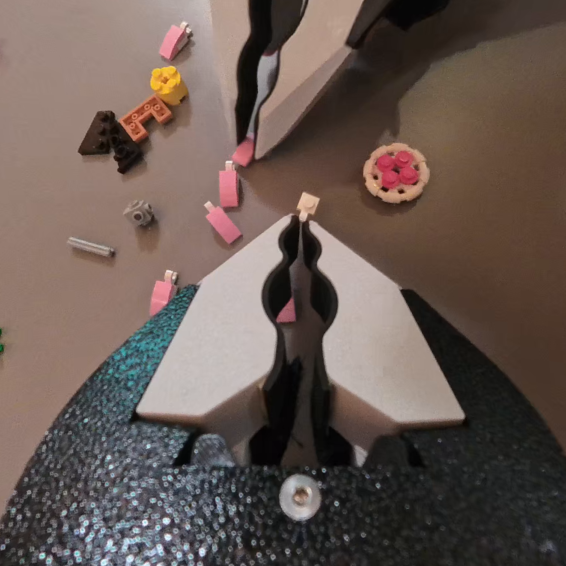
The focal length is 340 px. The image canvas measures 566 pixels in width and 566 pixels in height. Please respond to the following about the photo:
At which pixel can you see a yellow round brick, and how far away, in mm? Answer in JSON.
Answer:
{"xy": [169, 85], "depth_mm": 168}

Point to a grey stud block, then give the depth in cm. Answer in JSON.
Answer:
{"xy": [138, 212], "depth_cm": 16.0}

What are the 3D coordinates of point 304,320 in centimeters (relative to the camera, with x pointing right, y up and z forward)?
(1.0, -1.5, 15.2)

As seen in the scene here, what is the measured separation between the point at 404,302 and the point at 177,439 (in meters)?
0.06

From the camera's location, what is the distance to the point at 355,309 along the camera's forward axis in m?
0.09

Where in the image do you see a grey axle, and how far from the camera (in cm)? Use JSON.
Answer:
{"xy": [91, 247], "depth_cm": 16.8}

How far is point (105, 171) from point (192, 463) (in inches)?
6.52

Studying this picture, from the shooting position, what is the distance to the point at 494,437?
6.2 cm

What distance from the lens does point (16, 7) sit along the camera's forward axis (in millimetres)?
207

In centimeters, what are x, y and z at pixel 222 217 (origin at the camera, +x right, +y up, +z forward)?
(-2.7, 3.1, 15.9)

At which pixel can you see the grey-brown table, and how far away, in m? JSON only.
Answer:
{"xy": [553, 247], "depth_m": 0.140}

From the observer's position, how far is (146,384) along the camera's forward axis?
7.3cm

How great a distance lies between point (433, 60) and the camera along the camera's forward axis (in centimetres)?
16.1

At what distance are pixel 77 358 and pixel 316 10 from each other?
17.5cm

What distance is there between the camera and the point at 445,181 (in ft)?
0.50

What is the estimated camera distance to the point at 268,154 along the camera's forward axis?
0.17 metres

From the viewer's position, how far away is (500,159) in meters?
0.15

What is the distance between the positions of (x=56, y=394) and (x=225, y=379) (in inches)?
5.14
